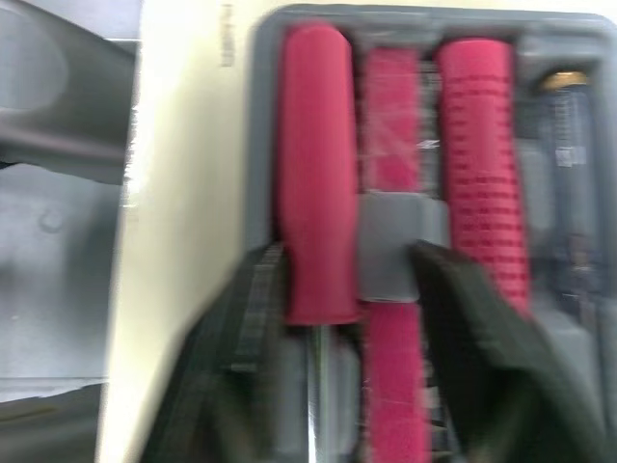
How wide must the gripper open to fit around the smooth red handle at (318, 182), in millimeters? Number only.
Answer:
22
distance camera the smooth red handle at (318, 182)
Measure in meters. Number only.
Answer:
0.101
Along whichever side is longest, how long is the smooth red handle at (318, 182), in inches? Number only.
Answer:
3.3
